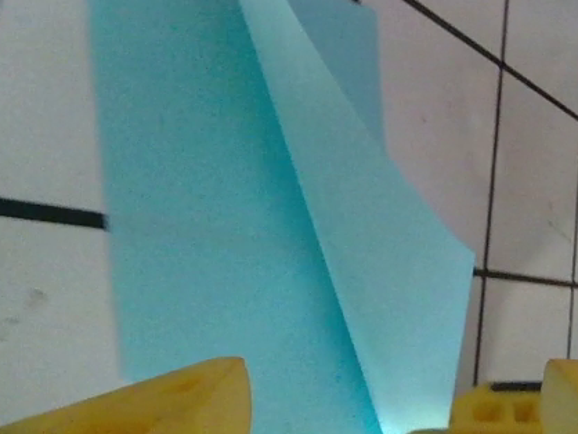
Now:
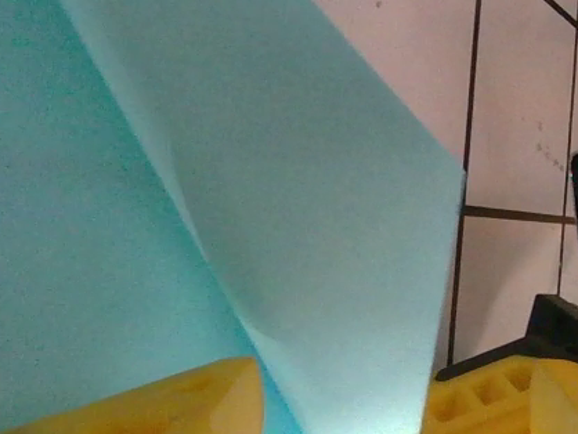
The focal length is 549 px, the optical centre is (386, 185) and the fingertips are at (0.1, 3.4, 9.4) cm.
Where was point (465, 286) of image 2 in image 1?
[488, 330]
